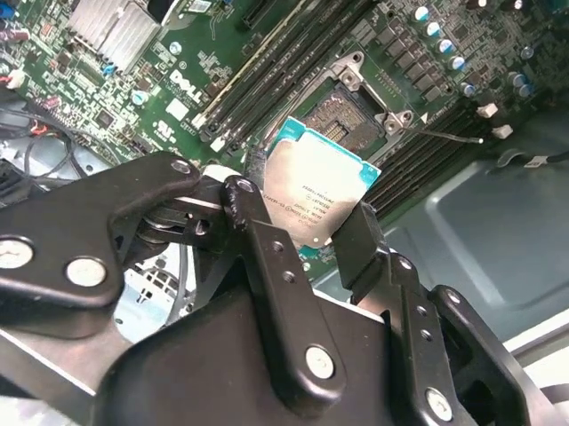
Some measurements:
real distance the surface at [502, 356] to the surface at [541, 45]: 23.3 centimeters
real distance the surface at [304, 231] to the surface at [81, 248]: 10.1 centimeters
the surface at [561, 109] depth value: 23.6 centimeters
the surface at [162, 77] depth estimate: 25.2 centimeters
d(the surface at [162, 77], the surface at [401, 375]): 24.9 centimeters
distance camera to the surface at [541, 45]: 23.3 centimeters
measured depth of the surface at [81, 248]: 6.3 centimeters
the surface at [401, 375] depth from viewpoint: 7.3 centimeters
